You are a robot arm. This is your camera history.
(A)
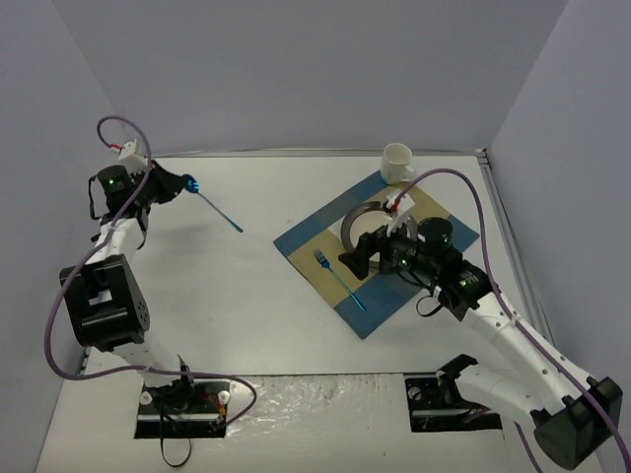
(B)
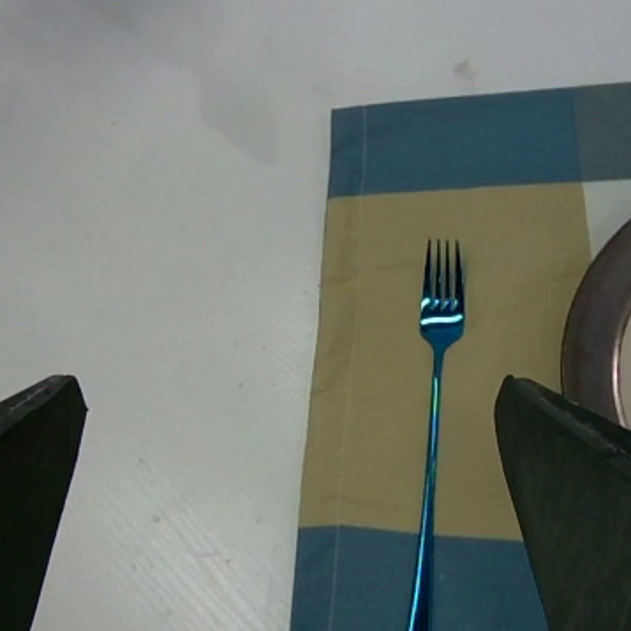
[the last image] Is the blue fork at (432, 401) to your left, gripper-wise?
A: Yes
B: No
B
